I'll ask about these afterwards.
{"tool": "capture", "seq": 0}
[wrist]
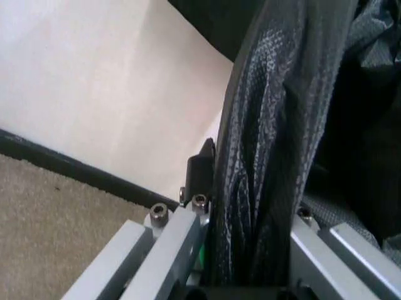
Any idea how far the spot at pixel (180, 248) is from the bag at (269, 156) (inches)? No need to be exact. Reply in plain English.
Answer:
A string stretched from the spot at pixel (180, 248) to the bag at (269, 156) would measure 2in.
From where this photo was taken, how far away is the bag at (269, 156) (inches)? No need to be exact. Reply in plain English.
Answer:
The distance from the camera to the bag at (269, 156) is 3in.
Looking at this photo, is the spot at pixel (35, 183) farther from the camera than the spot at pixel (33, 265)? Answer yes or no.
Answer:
Yes
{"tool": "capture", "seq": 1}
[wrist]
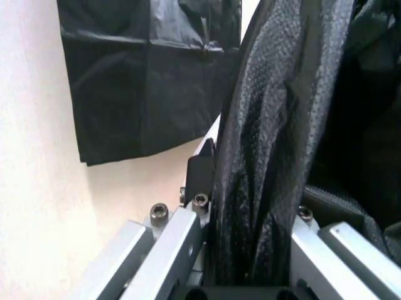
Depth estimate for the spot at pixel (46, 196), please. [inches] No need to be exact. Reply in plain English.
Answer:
The picture puts the spot at pixel (46, 196) at a depth of 12in.
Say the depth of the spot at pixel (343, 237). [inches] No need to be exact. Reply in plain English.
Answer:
The camera is separated from the spot at pixel (343, 237) by 3in.
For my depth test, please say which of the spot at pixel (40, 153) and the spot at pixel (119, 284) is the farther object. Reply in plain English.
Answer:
Of the spot at pixel (40, 153) and the spot at pixel (119, 284), the more distant from the viewpoint is the spot at pixel (40, 153).
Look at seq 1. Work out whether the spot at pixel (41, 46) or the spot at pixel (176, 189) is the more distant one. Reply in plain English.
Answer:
Of the two, the spot at pixel (41, 46) and the spot at pixel (176, 189), the farther is the spot at pixel (176, 189).
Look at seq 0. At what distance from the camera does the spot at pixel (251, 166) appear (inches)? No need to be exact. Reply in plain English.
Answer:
Relative to the camera, the spot at pixel (251, 166) sits at a depth of 3in.
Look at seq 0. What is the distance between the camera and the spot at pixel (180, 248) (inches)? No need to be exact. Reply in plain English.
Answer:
In camera coordinates, the spot at pixel (180, 248) has a depth of 3in.
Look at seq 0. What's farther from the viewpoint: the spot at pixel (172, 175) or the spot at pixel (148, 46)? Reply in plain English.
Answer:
Out of the spot at pixel (172, 175) and the spot at pixel (148, 46), the one further from the camera is the spot at pixel (172, 175).
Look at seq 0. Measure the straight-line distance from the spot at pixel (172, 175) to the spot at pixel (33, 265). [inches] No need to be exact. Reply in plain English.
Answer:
The distance of the spot at pixel (172, 175) from the spot at pixel (33, 265) is about 12in.
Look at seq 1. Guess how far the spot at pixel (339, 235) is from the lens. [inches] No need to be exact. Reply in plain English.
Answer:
Seen from the camera, the spot at pixel (339, 235) lies at a depth of 3in.
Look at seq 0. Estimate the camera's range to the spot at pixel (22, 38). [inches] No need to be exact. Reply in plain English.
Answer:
The distance between the lens and the spot at pixel (22, 38) is 12in.
